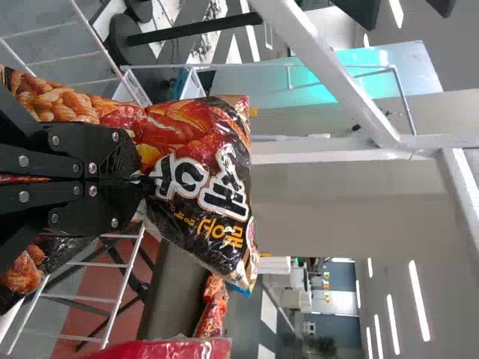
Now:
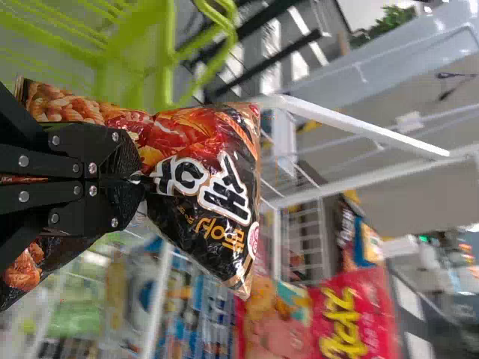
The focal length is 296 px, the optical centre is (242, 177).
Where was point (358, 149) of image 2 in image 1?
hidden
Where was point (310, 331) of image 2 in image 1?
out of view
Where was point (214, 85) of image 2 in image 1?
[128, 31]
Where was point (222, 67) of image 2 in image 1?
[146, 17]
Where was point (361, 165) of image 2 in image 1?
[262, 172]
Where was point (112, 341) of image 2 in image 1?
out of view
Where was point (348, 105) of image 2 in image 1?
[268, 107]
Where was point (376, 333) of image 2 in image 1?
out of view
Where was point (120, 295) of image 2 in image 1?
out of view
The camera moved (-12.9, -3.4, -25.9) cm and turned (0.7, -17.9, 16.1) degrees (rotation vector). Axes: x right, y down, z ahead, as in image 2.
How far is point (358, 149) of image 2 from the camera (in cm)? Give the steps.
Same point in image 1: hidden, so can't triangulate
Estimated depth ≈ 178.2 cm
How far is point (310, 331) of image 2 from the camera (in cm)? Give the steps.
Same point in image 1: out of view, so can't triangulate
Estimated depth ≈ 37.0 cm
